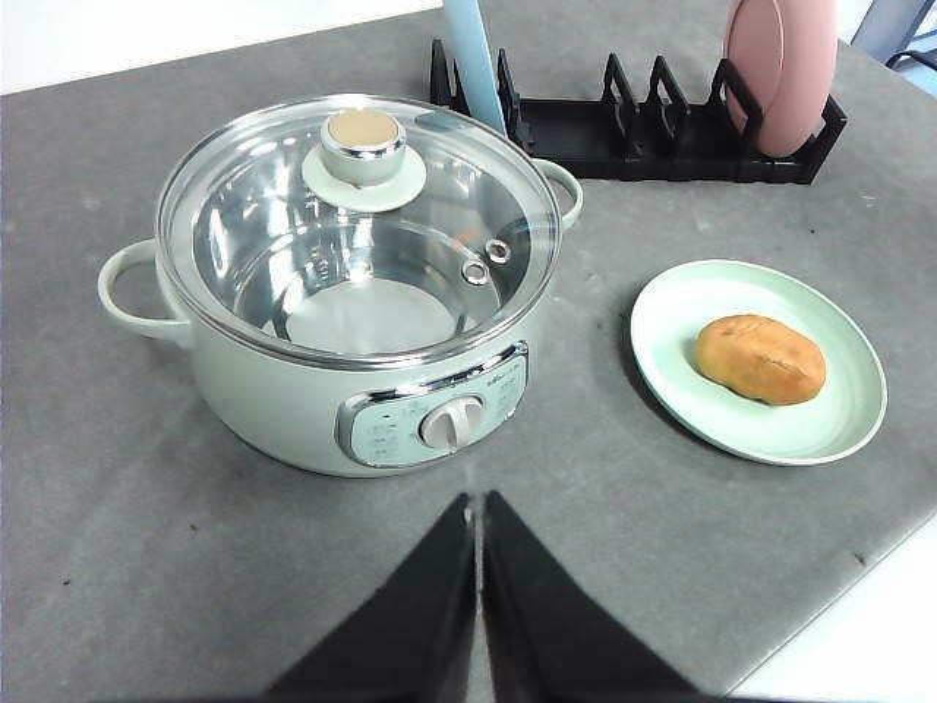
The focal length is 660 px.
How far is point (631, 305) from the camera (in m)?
0.585
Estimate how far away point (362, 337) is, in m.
0.485
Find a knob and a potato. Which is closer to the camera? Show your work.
Knob: pixel (447, 428), depth ≈ 38.0 cm
Potato: pixel (753, 355), depth ≈ 49.5 cm
Comparison: 38.0 < 49.5
Closer to the camera: knob
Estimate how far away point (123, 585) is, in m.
0.393
